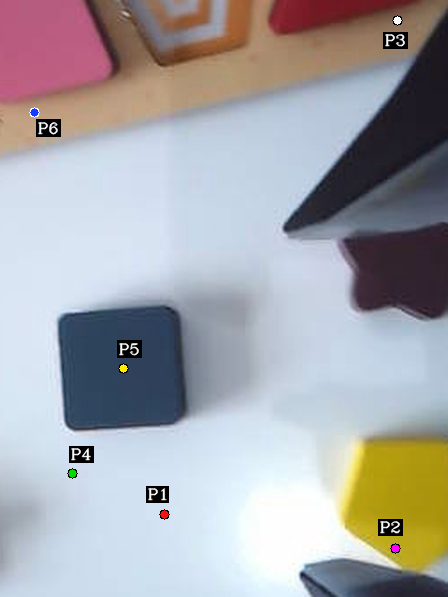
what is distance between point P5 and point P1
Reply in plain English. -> It comes to 4.8 cm.
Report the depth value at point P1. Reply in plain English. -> Point P1 sits about 24.2 cm away.
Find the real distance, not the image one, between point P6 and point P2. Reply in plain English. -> That's roughly 15.8 cm.
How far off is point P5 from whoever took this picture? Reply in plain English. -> Close to 23.1 cm.
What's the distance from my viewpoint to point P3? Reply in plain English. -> I'd say 21.8 cm.
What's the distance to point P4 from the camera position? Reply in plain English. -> It's about 24.3 cm away.
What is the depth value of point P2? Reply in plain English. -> Roughly 22.1 cm from the viewpoint.
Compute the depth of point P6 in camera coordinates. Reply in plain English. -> It's about 23.2 cm away.
